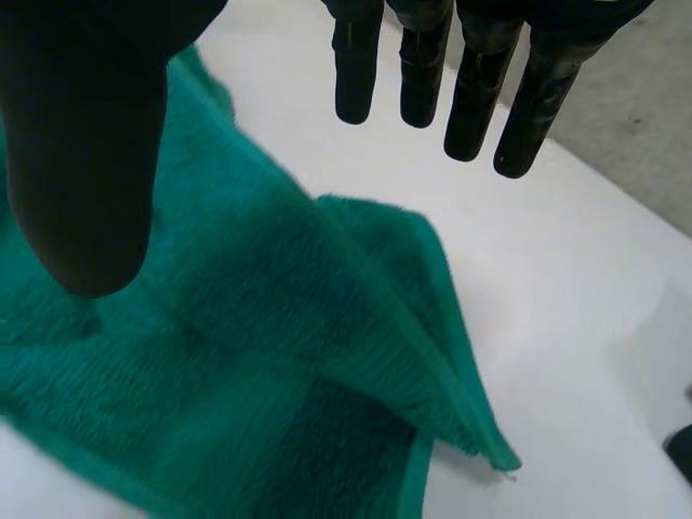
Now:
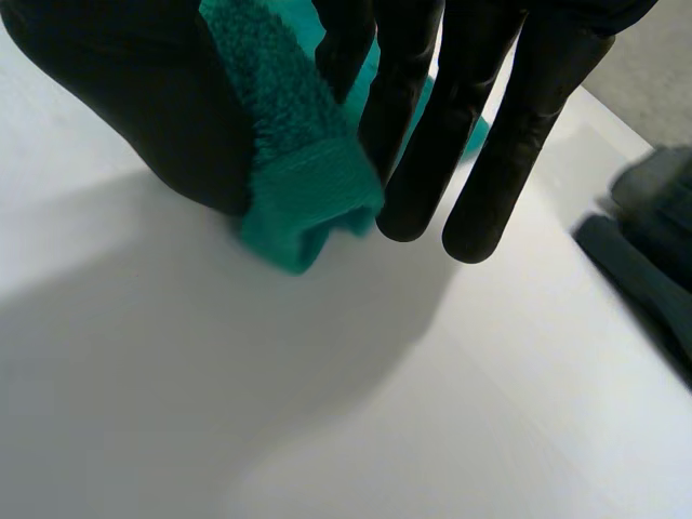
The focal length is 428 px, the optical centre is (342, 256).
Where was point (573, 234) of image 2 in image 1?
[667, 449]
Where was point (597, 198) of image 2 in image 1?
[688, 389]
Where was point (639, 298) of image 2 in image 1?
out of view
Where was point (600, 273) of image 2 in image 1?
out of view
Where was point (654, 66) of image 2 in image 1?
out of view
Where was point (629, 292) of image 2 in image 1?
out of view
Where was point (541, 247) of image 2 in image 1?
[636, 472]
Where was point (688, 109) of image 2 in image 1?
out of view
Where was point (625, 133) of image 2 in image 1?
out of view
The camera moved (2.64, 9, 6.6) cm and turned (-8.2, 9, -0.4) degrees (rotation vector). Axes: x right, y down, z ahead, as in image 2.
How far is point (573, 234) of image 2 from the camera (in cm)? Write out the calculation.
Same point in image 1: (667, 449)
Lens distortion: small
Without the rotation = (667, 449) rotated by (8.2, -9, 0.4) degrees = (558, 367)
Parallax in y = 367 - 234 = 133 px
Pixels from centre = 367 - 256 = 111 px
Depth = (focal length * move down - pixels from centre * move ahead) / parallax = (428 * 9 - 111 * 6.6) / 133 = (3852 - 732.6) / 133 = 3119.4 / 133 = 23.5 cm
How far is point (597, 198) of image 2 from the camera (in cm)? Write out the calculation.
Same point in image 1: (688, 389)
Lens distortion: small
Without the rotation = (688, 389) rotated by (8.2, -9, 0.4) degrees = (580, 316)
Parallax in y = 316 - 198 = 118 px
Pixels from centre = 316 - 256 = 60 px
Depth = (focal length * move down - pixels from centre * move ahead) / parallax = (428 * 9 - 60 * 6.6) / 118 = (3852 - 396) / 118 = 3456 / 118 = 29.3 cm
